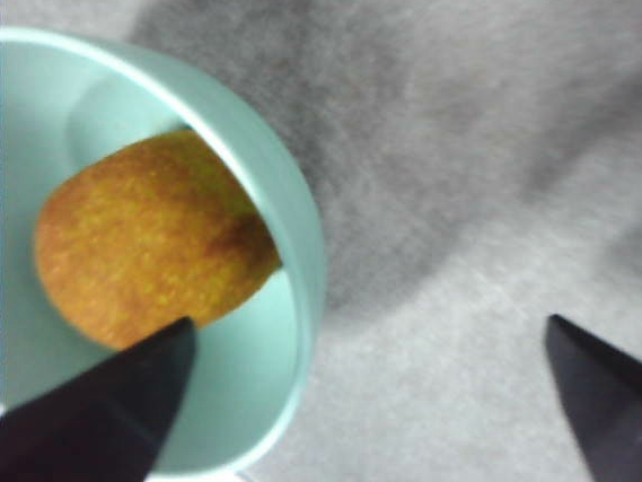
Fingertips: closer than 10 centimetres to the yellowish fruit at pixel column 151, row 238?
yes
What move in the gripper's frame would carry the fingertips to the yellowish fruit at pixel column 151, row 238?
5.4 centimetres to the left, then 2.0 centimetres up, then 1.0 centimetres forward
